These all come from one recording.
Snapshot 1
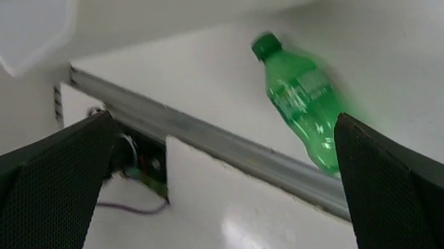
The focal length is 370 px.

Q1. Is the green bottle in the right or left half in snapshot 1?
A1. Right

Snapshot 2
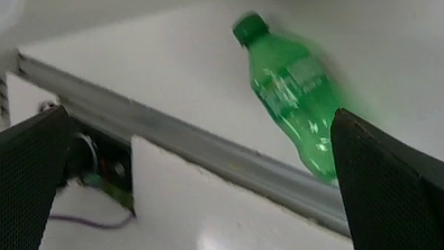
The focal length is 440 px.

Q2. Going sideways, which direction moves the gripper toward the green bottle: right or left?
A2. Right

